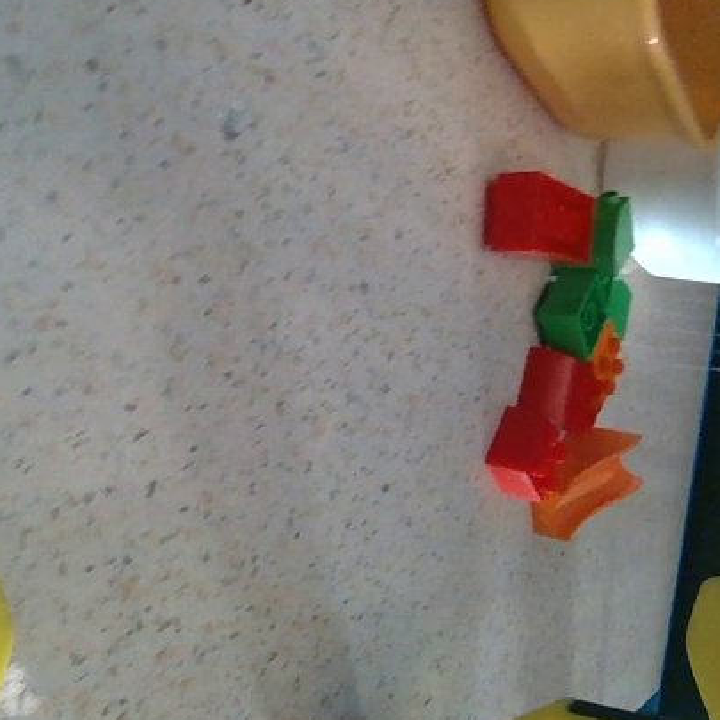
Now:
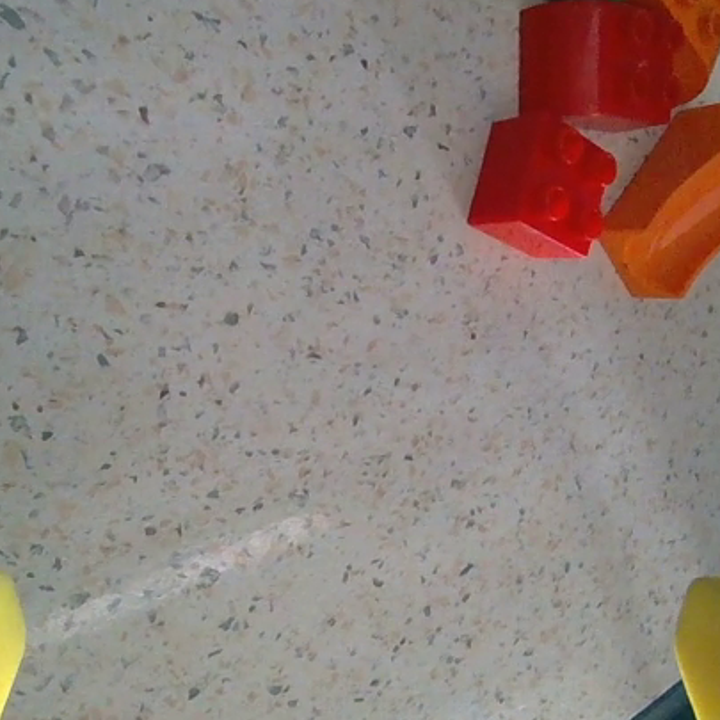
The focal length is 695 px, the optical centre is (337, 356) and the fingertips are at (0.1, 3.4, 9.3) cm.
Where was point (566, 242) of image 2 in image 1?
[537, 491]
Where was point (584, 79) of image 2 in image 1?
[558, 398]
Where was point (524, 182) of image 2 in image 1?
[532, 451]
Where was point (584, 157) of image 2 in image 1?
[557, 444]
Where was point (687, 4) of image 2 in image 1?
[603, 371]
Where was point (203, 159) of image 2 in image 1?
[402, 388]
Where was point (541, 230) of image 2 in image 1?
[530, 480]
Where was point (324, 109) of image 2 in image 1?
[451, 376]
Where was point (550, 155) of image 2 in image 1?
[543, 438]
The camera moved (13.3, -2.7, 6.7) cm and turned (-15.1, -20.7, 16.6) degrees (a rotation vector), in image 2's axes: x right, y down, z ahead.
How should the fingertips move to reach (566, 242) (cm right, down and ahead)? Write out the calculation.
In image 1: (537, 491)
Lens distortion: small
Corrected for the turn = (537, 491) rotated by (15.1, 20.7, -16.6) degrees = (862, 198)
Disparity in x = 862 − 566 = 296 px
Pixels from centre = 862 − 337 = 525 px
Depth = (focal length × move right − pixels from centre × move ahead) / disparity = (695 × 13.3 − 525 × 6.7) / 296 = (9243.5 − 3517.5) / 296 = 5726 / 296 = 19.3 cm
Right of the camera = (x − centre x) × depth / focal length = (566 − 337) × 19.3 / 695 = 6.4 cm
Down from the camera = (y − centre y) × depth / focal length = (242 − 356) × 19.3 / 695 = -3.2 cm
Offset = (right, down, depth) − fingertips = (6.4, -3.2, 19.3) − (0.1, 3.4, 9.3) = (6.3, -6.6, 10.0) cm
Between the fingers? no
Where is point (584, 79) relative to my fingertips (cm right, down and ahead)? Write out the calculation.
In image 1: (558, 398)
Lens distortion: small
Corrected for the turn = (558, 398) rotated by (15.1, 20.7, -16.6) degrees = (873, 76)
Disparity in x = 873 − 584 = 289 px
Pixels from centre = 873 − 337 = 536 px
Depth = (focal length × move right − pixels from centre × move ahead) / disparity = (695 × 13.3 − 536 × 6.7) / 289 = (9243.5 − 3591.2) / 289 = 5652.3 / 289 = 19.6 cm
Right of the camera = (x − centre x) × depth / focal length = (584 − 337) × 19.6 / 695 = 7.0 cm
Down from the camera = (y − centre y) × depth / focal length = (79 − 356) × 19.6 / 695 = -7.8 cm
Offset = (right, down, depth) − fingertips = (7.0, -7.8, 19.6) − (0.1, 3.4, 9.3) = (6.9, -11.2, 10.3) cm
Between the fingers? no
